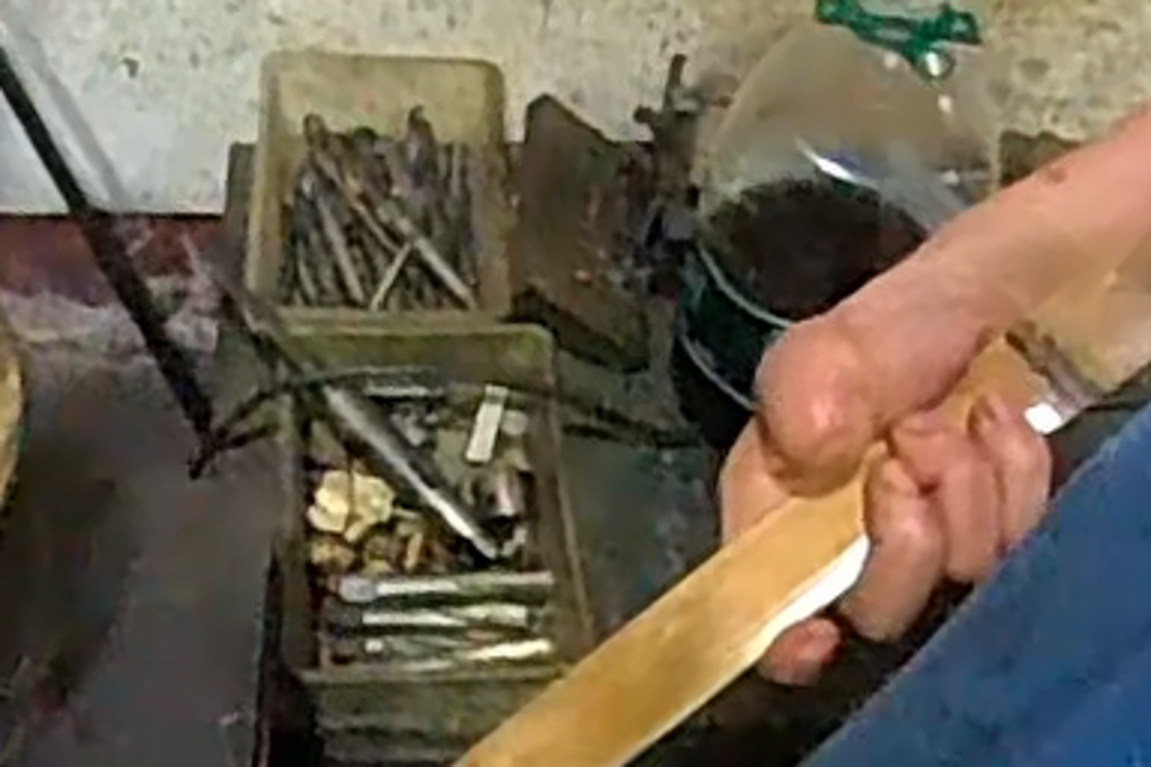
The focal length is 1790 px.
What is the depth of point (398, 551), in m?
1.06
